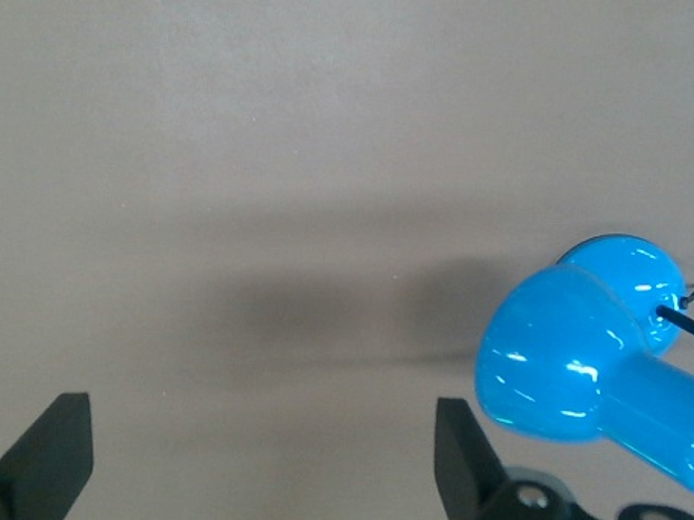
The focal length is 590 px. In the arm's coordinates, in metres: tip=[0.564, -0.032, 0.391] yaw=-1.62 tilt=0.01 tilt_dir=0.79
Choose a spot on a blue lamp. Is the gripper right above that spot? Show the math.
Blue lamp: pixel (568, 367)
Going straight down, the gripper lands at: (295, 213)
Offset right in the picture ~ 0.158 m
Offset up in the picture ~ -0.056 m
Picture right, in the arm's axes = (cos(yaw), sin(yaw)) = (cos(-1.62), sin(-1.62)) = (-0.049, -0.999)
Picture up, in the arm's axes = (-sin(yaw), cos(yaw)) = (0.999, -0.049)
Move = offset right * picture right + offset up * picture up = 0.158 * (-0.049, -0.999) + (-0.056) * (0.999, -0.049) = (-0.064, -0.155) m
New position = tip + move = (0.564, -0.032) + (-0.064, -0.155) = (0.500, -0.187) m
Distance to move = sqrt((-0.064)**2 + (-0.155)**2) = 0.168 m
Lined up (within 0.02 m)? 0.168 >= 0.02, so no
